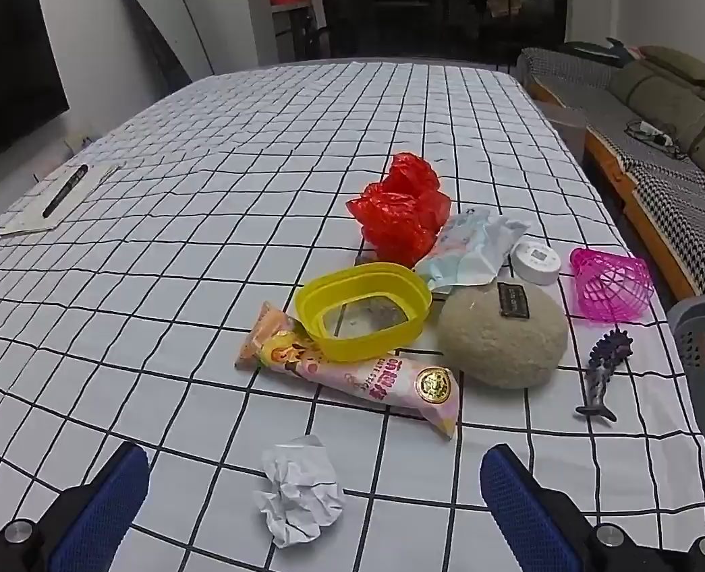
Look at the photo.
Question: Say the depth of the pink snack wrapper @ (356, 381). [cm] Just the number.
Answer: 20.5

Question: Depth of the spot at (483, 547) from the viewer? [cm] Just the number.
Answer: 15.4

Question: Depth comparison between the spot at (129, 316) and the spot at (605, 486): which is farther?
Answer: spot at (129, 316)

Question: The grid-checked white tablecloth @ (194, 297) vs the spot at (585, 54): is the first one nearer the camera? Answer yes or no.
Answer: Yes.

Question: Distance of the spot at (267, 471) from the lens? [cm] Just the number.
Answer: 16.4

Question: Say how far the pink snack wrapper @ (356, 381) is from the spot at (409, 77). [cm] Just the number.
Answer: 79.7

Question: Give an estimate of the distance between the spot at (267, 471) and the spot at (129, 316). [cm] Just the number.
Answer: 18.5

